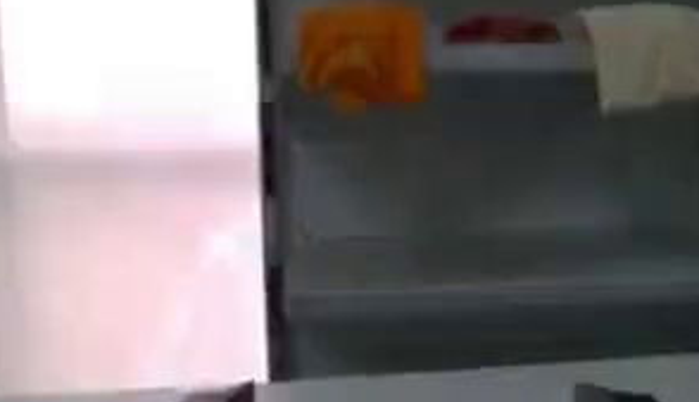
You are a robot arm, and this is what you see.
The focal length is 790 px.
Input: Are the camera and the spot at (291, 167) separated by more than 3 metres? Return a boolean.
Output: False
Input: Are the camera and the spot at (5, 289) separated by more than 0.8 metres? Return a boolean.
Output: True
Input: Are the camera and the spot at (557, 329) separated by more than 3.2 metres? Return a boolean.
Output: False
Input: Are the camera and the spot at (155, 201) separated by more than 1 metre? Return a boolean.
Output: True
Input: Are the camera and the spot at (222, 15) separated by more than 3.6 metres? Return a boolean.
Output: False
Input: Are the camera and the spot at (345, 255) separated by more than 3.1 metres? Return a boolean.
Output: False
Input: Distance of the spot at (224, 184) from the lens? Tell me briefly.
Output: Maybe 1.72 metres.
